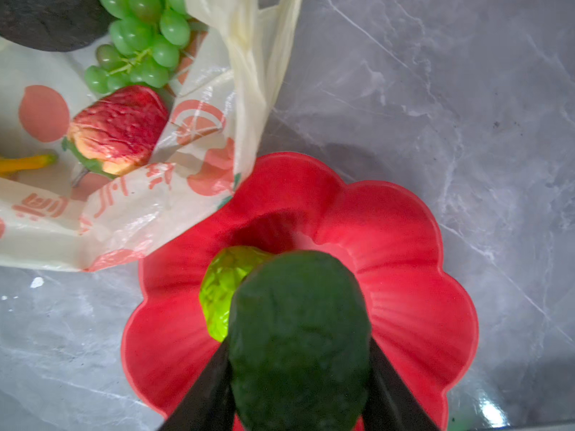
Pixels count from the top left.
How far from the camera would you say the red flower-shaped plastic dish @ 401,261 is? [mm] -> ~188 millimetres
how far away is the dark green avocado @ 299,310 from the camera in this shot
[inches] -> ~3.1 inches
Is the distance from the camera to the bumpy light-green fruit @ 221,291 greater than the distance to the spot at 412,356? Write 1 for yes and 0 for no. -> 0
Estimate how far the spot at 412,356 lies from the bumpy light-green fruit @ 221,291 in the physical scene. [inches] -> ~6.4 inches
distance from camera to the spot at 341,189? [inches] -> ~6.5 inches
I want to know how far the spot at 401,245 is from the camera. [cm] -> ~18.3 centimetres
